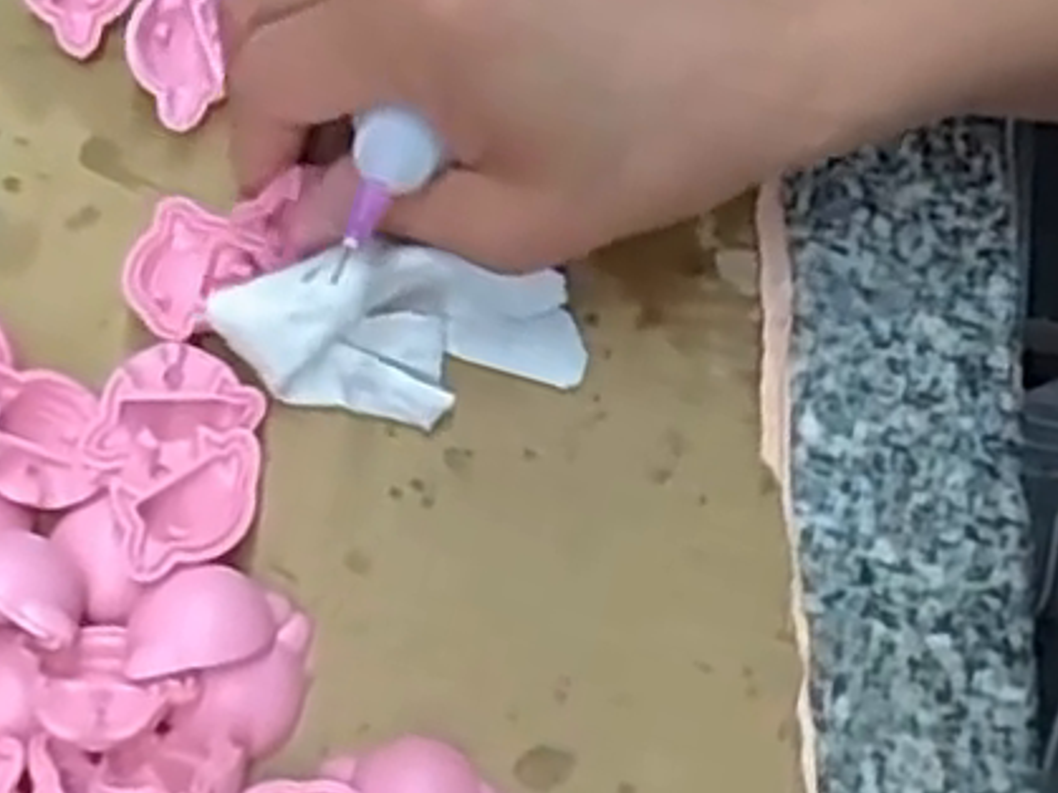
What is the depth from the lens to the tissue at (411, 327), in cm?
33.1
